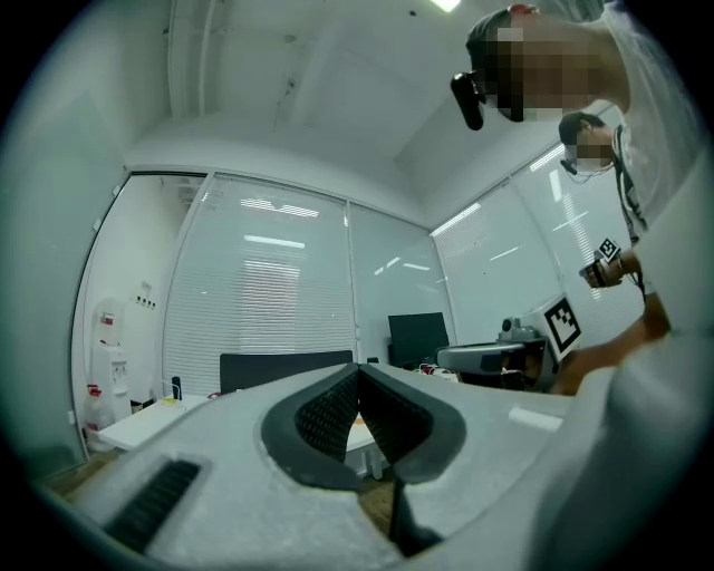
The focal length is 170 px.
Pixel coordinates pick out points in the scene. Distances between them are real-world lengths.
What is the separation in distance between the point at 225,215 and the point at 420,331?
1.73 meters

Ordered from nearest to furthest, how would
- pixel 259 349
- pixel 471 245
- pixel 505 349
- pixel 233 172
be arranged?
pixel 505 349 → pixel 259 349 → pixel 233 172 → pixel 471 245

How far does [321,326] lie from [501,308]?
65.14 inches

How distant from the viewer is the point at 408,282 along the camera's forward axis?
162.8 centimetres

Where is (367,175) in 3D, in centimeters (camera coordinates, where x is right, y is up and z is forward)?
(13.5, 134.9, 190.6)

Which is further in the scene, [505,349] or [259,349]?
[259,349]

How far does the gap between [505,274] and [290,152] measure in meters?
2.51

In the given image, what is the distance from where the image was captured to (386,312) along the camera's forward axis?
4.542 feet

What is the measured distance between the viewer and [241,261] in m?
0.98

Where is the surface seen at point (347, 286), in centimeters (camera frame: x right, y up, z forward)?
(-7.2, -2.5, 129.3)

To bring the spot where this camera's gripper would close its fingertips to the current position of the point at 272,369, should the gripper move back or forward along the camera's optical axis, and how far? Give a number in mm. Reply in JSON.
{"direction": "forward", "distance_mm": 734}

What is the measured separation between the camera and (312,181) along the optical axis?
1.46 metres

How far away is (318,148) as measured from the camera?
165.6 cm

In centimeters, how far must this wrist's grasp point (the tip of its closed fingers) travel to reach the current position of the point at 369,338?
118.1

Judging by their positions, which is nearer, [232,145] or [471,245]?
[232,145]

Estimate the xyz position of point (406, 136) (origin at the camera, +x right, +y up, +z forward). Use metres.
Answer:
(0.793, 2.334, 2.127)

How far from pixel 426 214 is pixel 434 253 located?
598mm

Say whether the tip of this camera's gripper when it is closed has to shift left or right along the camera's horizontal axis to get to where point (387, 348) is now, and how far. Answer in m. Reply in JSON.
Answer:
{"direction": "right", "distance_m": 0.237}

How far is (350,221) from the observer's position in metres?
1.53

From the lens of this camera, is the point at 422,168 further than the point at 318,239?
Yes

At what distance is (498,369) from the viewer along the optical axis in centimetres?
13.5

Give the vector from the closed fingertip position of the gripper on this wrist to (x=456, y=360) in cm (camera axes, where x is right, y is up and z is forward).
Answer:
(10.5, -3.5, 5.5)

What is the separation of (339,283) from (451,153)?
231.2 centimetres

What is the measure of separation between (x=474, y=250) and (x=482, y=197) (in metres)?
0.62

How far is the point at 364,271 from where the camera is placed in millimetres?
1412

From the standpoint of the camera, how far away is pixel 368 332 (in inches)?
48.84

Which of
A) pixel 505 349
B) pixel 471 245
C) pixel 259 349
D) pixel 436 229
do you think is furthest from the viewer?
pixel 436 229
